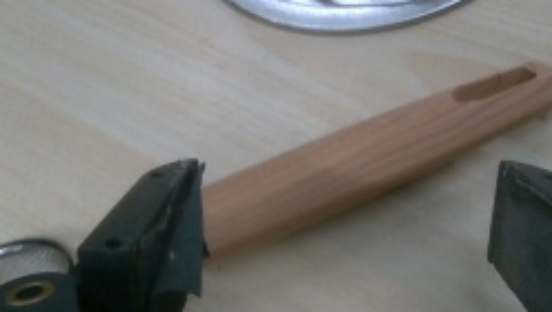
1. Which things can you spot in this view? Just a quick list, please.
brown handle, shiny round object, dark gripper jaws, tabletop
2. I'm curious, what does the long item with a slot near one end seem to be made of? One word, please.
Wood
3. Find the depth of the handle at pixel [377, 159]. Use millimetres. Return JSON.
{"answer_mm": 129}
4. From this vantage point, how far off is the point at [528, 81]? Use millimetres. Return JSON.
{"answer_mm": 130}
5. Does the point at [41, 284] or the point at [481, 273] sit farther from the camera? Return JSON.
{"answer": "point at [481, 273]"}
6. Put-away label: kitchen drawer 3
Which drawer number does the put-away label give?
Drawer 3
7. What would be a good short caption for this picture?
Gripper reaching for a wooden handle
